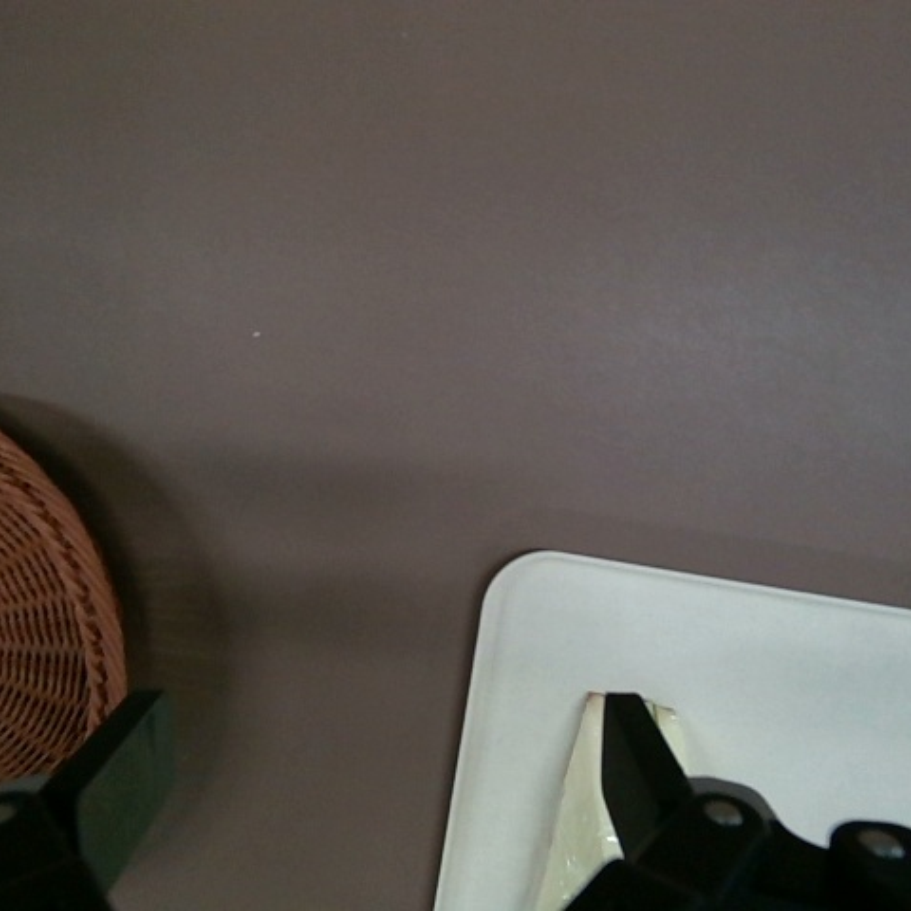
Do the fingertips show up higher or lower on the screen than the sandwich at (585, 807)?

higher

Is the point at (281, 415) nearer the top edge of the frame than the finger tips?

yep

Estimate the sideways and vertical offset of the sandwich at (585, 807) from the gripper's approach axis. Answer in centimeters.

right: 8.6 cm, down: 16.4 cm

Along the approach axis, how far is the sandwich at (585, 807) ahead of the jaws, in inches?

7.8 in

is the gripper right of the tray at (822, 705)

nope

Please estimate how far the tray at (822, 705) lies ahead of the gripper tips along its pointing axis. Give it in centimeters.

19.3 cm

